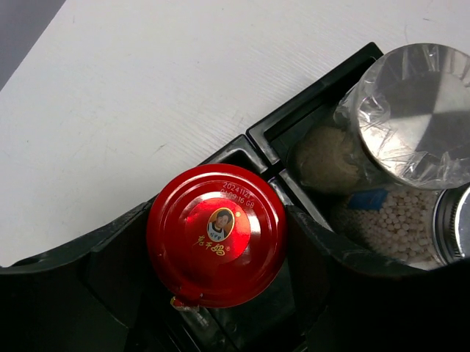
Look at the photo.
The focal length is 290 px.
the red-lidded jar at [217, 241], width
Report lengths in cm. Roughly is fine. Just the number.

5

